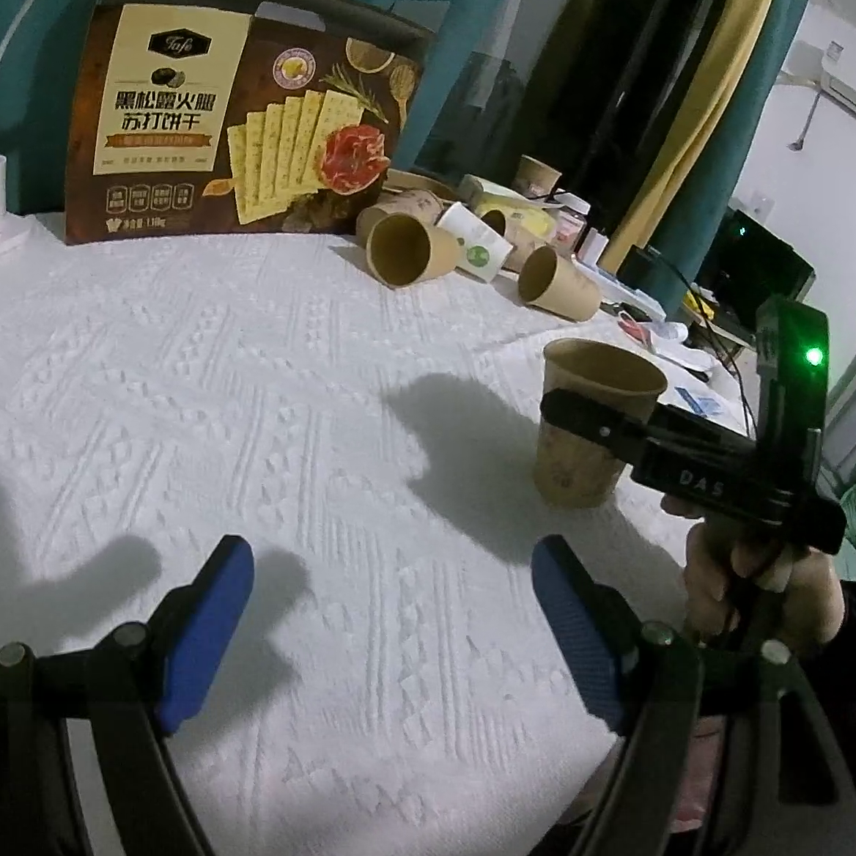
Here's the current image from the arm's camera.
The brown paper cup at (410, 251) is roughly 8.4 centimeters across.
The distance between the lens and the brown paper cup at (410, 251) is 41.3 centimeters.
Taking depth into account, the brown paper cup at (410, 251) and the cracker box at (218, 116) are 22.2 centimeters apart.
